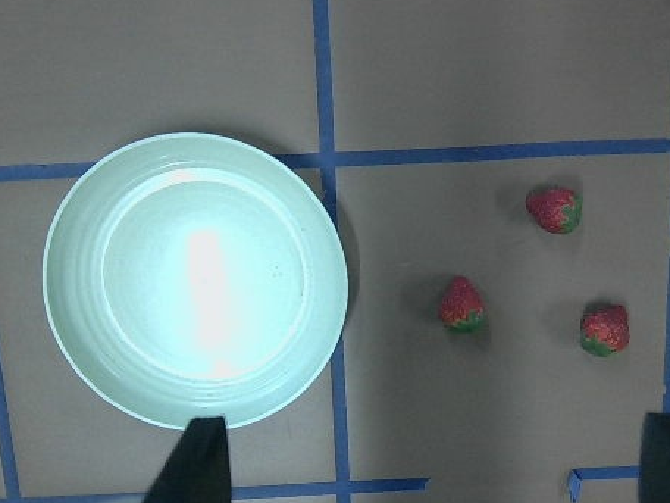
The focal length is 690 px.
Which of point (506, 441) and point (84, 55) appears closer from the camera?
point (84, 55)

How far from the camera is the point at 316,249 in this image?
1.495ft

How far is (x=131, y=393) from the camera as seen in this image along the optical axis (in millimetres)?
472

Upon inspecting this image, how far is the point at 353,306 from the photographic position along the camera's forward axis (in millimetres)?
475

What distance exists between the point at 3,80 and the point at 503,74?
321 mm

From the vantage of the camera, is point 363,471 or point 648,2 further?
point 363,471

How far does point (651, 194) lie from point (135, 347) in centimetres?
36.5

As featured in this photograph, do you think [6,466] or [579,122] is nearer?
[579,122]

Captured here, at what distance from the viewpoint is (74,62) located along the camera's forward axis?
45.4 cm

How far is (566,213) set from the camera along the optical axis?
0.427 m

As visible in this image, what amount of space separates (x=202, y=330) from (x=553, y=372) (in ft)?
0.811

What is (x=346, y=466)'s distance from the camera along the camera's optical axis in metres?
0.496

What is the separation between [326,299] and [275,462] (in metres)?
0.131

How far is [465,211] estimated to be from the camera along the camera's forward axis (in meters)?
0.460

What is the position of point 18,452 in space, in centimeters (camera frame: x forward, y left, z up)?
(50.2, 22.5, -14.3)

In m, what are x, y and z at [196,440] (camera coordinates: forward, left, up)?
(0.133, 0.027, -0.036)

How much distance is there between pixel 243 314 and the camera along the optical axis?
47.3cm

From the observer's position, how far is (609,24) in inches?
17.18

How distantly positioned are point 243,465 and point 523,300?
232 millimetres

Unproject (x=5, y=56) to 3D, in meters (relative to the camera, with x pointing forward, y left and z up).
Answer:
(0.455, 0.209, 0.124)

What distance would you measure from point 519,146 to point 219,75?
0.201 metres
